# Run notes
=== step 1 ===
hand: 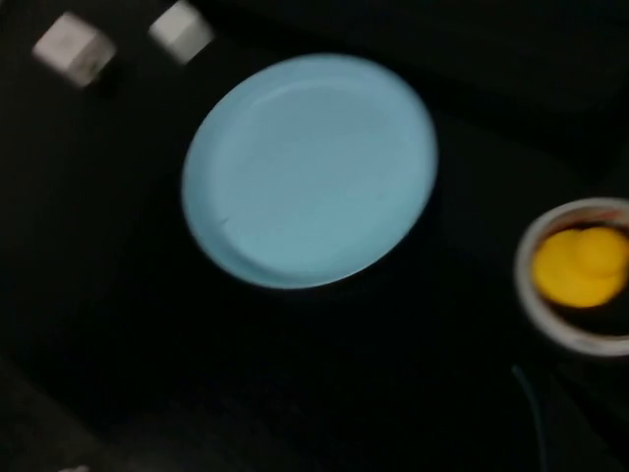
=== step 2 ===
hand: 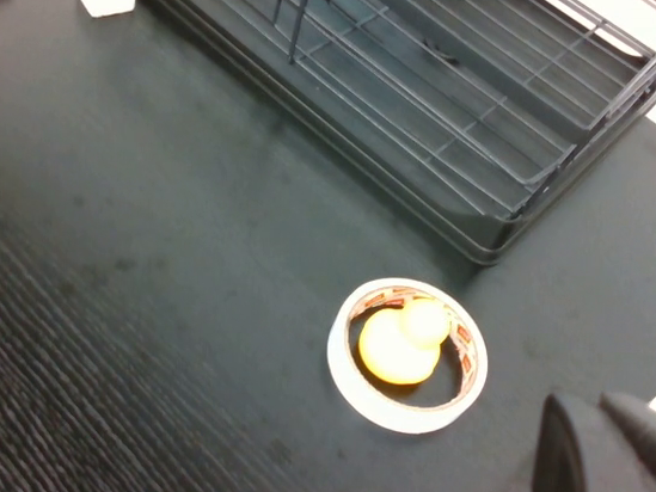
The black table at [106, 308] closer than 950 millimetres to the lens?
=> Yes.
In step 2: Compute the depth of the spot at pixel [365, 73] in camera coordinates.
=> 560 millimetres.
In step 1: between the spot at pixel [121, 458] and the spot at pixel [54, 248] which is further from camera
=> The spot at pixel [54, 248].
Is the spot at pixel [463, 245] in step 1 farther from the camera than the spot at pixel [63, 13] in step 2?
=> No.
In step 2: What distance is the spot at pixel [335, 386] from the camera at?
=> 412 millimetres.
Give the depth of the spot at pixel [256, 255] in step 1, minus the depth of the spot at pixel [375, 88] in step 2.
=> -123 millimetres.
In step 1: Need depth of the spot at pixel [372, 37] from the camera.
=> 462 millimetres.
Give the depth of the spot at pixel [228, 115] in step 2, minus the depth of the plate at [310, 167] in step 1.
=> 71 millimetres.
